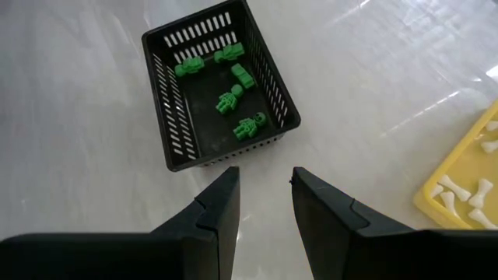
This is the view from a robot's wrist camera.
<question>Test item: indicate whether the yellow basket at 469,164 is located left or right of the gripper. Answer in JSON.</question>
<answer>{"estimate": "right"}</answer>
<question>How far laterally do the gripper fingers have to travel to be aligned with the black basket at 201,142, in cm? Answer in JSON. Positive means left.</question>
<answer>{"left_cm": 5.8}</answer>
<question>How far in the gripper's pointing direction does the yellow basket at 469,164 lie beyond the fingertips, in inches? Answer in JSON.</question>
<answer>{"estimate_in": 3.8}</answer>
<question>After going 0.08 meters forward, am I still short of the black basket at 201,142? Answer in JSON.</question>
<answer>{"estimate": true}</answer>
